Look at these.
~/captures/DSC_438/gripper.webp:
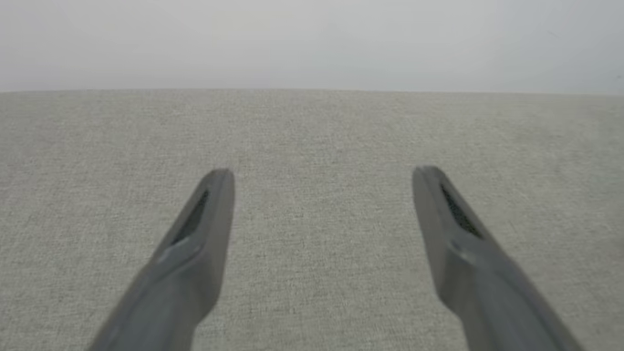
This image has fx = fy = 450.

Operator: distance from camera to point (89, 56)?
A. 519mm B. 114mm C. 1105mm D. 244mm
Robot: A. 519mm
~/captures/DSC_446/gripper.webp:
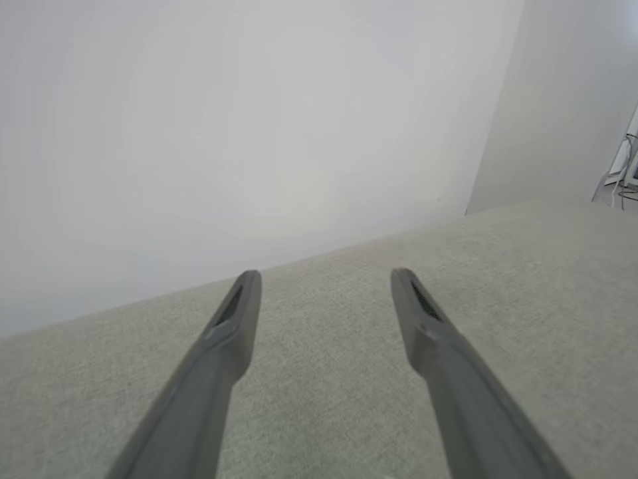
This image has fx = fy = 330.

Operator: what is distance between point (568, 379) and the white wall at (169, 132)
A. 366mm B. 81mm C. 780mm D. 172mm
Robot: A. 366mm
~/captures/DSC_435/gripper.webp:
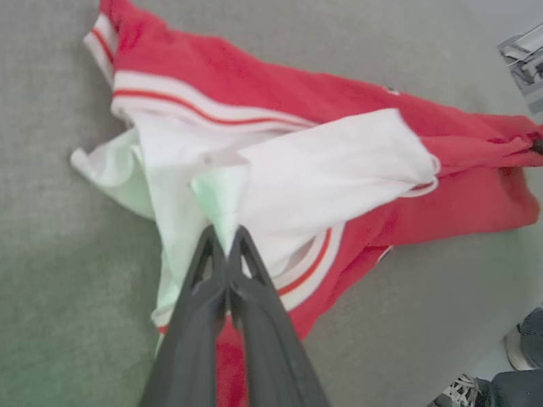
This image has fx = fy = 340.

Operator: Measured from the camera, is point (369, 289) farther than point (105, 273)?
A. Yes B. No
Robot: A. Yes
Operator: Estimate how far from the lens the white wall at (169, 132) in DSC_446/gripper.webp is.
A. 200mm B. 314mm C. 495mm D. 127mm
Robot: B. 314mm
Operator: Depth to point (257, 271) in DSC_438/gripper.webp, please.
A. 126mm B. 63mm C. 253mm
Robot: C. 253mm
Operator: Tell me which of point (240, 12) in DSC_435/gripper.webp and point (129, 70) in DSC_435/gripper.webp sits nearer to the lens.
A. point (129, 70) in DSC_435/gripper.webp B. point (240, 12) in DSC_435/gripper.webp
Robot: A. point (129, 70) in DSC_435/gripper.webp
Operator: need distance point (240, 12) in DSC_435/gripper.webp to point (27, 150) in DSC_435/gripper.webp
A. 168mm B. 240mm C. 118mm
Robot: A. 168mm
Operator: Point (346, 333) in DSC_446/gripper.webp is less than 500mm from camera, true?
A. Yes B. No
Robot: A. Yes
